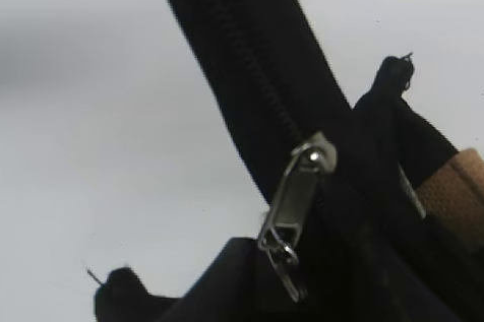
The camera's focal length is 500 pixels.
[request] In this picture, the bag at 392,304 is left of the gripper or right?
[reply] right
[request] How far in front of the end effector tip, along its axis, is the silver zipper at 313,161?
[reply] 0.006 meters
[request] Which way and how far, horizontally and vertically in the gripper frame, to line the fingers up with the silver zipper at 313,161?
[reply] 0.002 meters right, 0.028 meters up
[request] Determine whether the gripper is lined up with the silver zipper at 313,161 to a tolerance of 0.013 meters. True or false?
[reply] false
